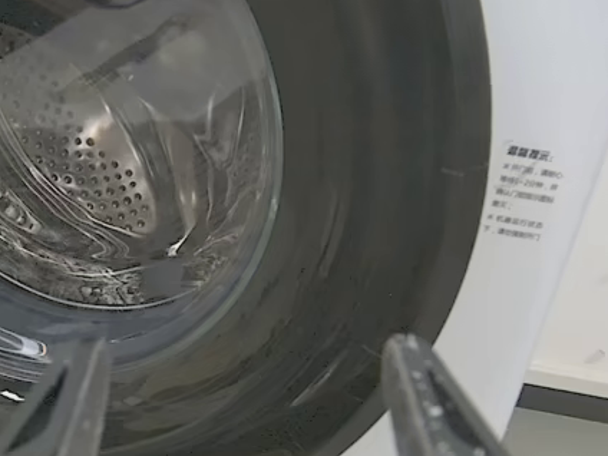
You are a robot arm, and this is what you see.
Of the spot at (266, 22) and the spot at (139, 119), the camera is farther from the spot at (139, 119).
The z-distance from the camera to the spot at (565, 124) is 35.3 cm.
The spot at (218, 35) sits 37.5 cm from the camera.
